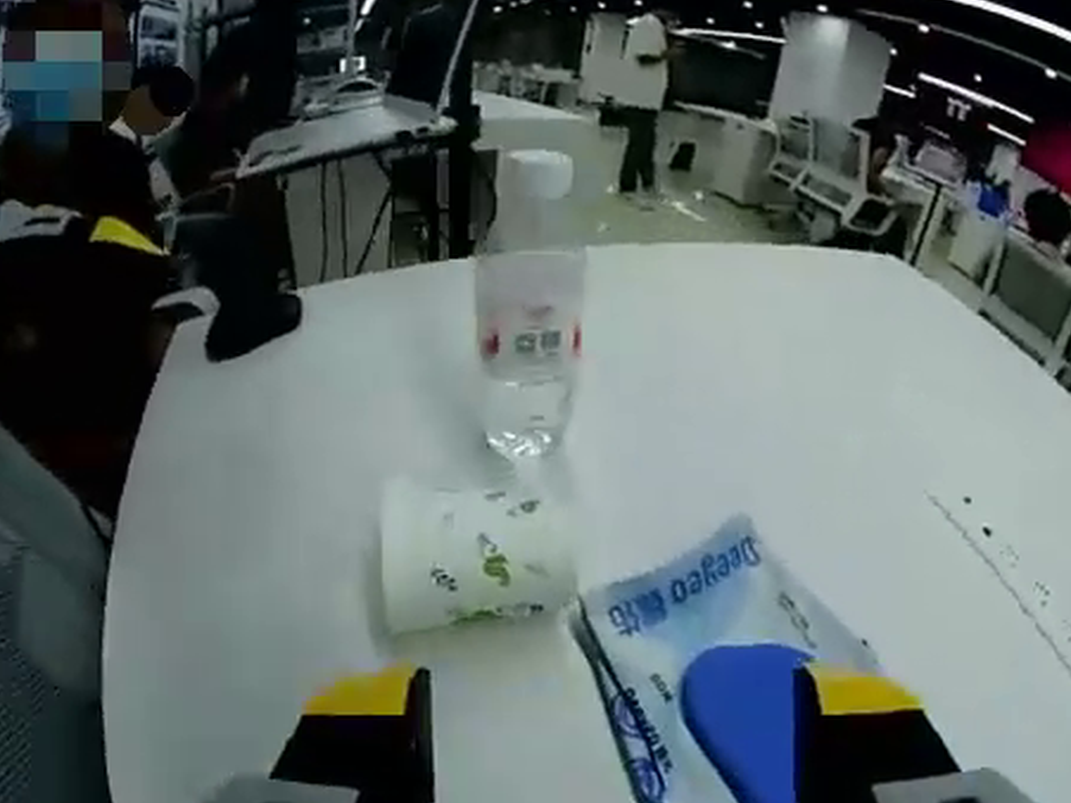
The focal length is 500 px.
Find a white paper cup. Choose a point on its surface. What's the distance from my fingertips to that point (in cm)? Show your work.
Where the fingertips would meet: at (652, 664), depth ~ 12.8 cm
White paper cup: at (466, 557), depth ~ 19.2 cm
Ahead = object depth - fingertip depth = 19.2 - 12.8 = 6.4 cm
Right of the fingertips ~ -6.8 cm
Down from the fingertips ~ -1.6 cm
Straight-line distance = sqrt(ahead**2 + right**2 + down**2) = sqrt(6.4**2 + (-6.8)**2 + (-1.6)**2) = 9.5 cm
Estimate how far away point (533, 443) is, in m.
0.31
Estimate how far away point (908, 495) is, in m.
0.34
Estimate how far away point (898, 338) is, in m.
0.56
